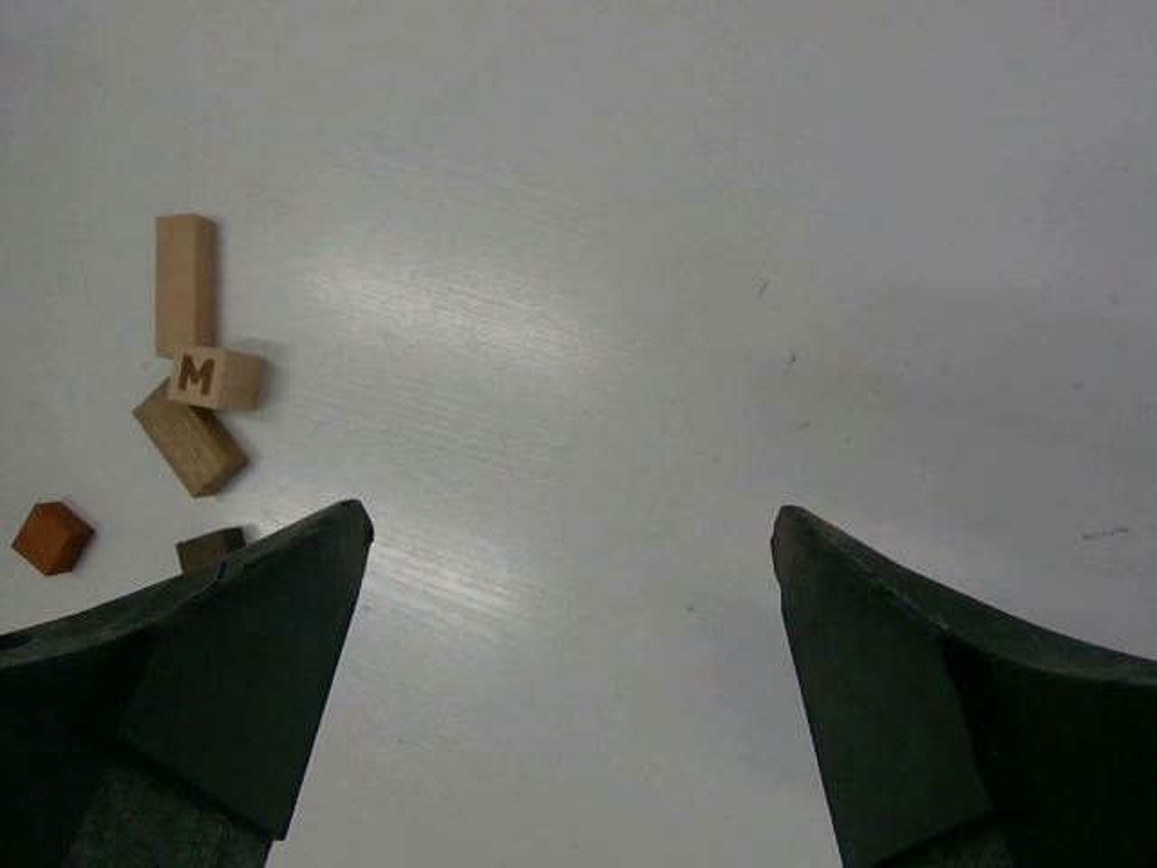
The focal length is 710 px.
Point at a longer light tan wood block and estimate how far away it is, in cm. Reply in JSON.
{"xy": [187, 235], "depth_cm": 37.0}
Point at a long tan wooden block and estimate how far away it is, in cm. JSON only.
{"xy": [203, 452], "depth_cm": 36.6}
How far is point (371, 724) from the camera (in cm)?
36.1
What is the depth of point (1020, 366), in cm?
31.0
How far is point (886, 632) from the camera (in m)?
0.091
